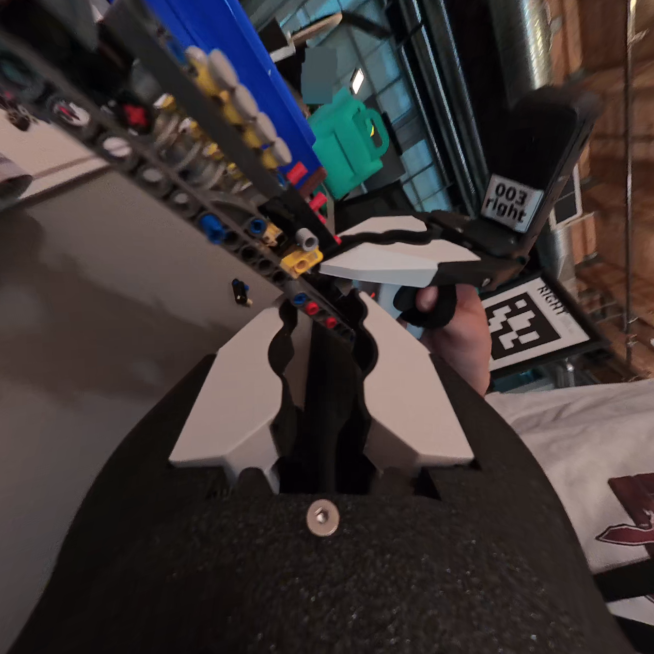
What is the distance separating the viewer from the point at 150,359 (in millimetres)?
150

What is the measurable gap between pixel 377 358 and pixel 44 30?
0.103 m

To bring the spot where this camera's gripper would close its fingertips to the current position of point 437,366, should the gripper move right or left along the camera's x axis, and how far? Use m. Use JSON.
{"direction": "right", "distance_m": 0.036}

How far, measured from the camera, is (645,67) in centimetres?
236.8

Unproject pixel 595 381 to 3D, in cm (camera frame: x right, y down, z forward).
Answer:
(414.7, 83.8, 423.1)

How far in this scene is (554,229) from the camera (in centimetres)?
346.1

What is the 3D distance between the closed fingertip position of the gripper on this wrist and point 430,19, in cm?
634.4

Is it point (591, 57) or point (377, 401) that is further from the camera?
point (591, 57)

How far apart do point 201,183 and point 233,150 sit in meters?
0.013

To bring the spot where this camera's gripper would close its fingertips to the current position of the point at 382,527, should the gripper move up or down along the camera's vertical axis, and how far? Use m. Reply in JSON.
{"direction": "down", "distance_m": 0.050}

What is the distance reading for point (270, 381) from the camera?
0.084 metres

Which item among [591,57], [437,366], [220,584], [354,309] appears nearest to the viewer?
[220,584]

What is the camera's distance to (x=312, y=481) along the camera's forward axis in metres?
0.204

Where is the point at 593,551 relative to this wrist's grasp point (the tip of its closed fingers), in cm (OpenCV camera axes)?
(19.1, 17.6, 4.4)

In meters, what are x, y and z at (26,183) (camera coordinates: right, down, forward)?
(-0.128, -0.061, 0.117)

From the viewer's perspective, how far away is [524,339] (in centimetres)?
68.4

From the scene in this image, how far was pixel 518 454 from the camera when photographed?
0.064 meters

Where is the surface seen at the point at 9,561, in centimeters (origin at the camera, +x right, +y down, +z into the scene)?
(-9.5, 7.0, 8.2)

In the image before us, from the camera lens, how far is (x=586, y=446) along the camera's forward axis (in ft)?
0.796

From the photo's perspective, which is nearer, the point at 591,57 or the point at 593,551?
the point at 593,551

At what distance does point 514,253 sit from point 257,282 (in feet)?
0.743

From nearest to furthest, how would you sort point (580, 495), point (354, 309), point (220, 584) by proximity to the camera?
point (220, 584) → point (354, 309) → point (580, 495)

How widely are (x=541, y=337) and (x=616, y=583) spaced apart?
606mm

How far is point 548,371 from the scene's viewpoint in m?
3.737

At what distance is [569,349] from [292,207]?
77.8 cm

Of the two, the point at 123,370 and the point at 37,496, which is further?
the point at 123,370

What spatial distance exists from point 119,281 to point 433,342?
217mm
